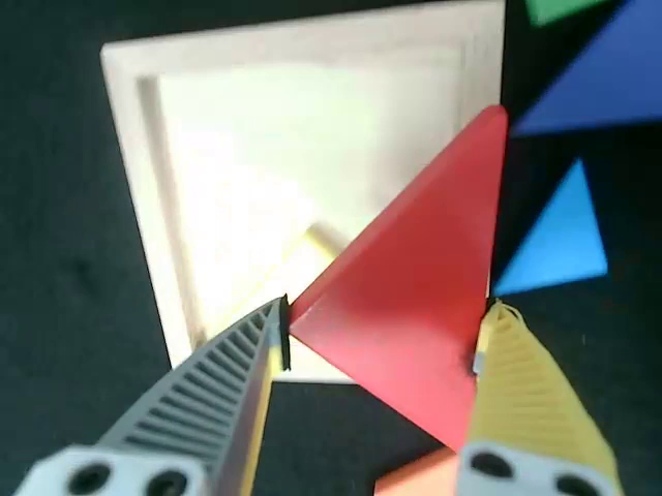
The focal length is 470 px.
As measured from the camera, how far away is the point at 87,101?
16.3cm

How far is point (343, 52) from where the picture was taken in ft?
0.475

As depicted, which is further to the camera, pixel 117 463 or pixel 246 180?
pixel 246 180

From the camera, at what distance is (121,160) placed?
169mm

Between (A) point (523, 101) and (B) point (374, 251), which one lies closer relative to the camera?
(B) point (374, 251)

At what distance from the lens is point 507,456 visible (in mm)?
73

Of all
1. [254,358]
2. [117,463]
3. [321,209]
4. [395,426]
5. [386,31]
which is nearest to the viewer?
[117,463]

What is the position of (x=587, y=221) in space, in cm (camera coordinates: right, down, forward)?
(8.3, -0.6, 14.7)

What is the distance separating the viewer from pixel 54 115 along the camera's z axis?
0.167 meters

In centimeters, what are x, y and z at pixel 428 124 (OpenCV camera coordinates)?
(3.4, -3.7, 14.9)

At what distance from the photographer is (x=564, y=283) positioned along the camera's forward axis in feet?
0.528

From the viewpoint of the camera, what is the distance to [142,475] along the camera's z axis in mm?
69

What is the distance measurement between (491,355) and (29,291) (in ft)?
0.623

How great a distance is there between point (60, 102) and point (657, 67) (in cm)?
18.5

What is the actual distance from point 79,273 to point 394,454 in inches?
5.93

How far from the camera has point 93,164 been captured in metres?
0.172

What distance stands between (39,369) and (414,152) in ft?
0.630

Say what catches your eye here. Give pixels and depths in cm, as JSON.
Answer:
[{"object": "red triangle", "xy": [403, 280], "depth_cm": 11.0}, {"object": "wooden tray", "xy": [301, 39], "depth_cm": 14.5}]
